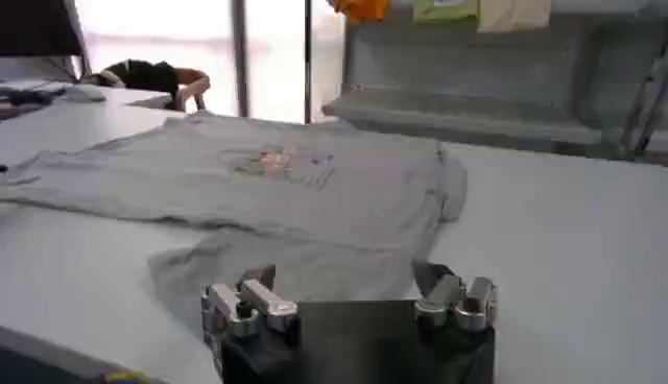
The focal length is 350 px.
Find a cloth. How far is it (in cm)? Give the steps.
Position in the image: (514, 18)
Endpoints: (479, 16), (549, 16)
Size in pixels = 549 - 479 = 70 px
True size: about 19.2 cm
Distance from the camera = focal length * true size / size in pixels = 350 * 19.2 / 70 = 96.0 cm
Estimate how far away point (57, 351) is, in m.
0.225
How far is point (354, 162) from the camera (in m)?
0.552
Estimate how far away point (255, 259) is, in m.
0.308
